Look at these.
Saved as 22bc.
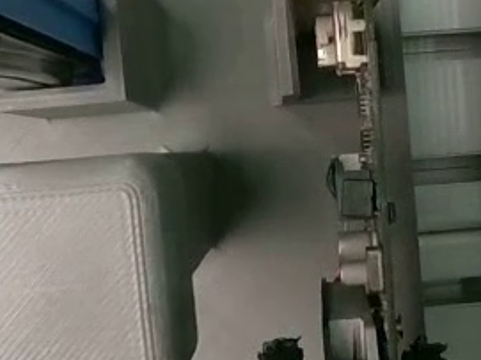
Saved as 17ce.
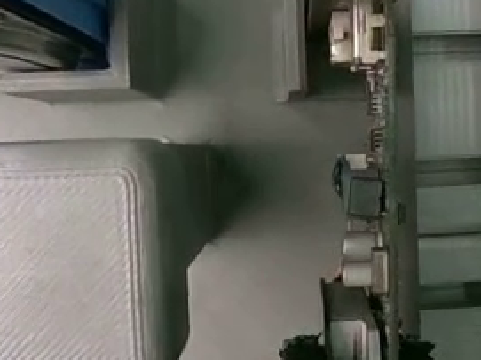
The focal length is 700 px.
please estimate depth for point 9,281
7.7 cm
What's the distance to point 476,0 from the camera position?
21.1 cm
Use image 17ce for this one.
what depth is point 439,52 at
21.4 cm
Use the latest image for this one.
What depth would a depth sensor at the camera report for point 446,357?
22.0 cm
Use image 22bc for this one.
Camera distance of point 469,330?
22.2 cm
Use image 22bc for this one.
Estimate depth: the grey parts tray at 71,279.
8.0 cm
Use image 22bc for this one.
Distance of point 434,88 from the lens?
21.8 cm
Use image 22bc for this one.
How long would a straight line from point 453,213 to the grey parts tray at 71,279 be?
16.5 cm
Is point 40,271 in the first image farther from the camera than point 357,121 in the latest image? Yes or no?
No
